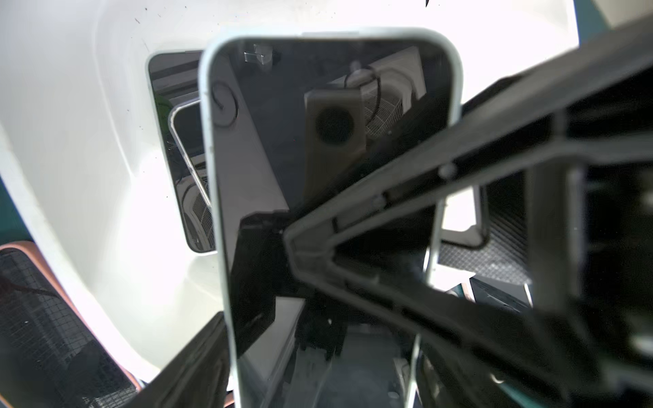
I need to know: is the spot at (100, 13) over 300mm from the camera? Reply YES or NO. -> NO
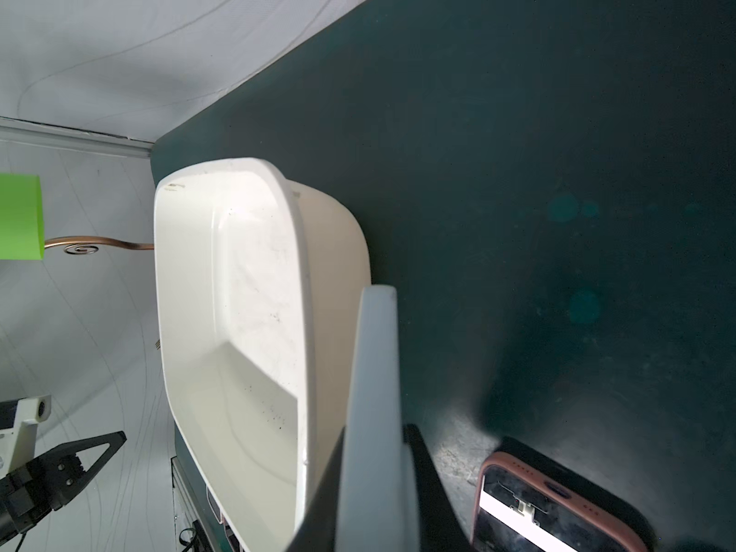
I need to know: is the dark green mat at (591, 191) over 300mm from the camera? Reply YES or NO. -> NO
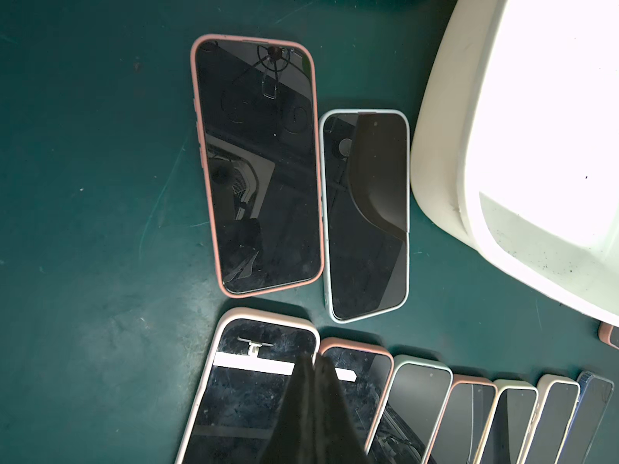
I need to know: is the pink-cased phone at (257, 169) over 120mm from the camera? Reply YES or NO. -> YES
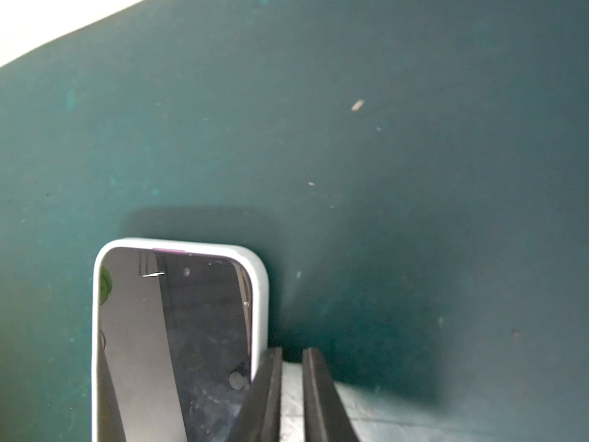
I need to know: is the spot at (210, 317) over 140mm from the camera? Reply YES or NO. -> NO
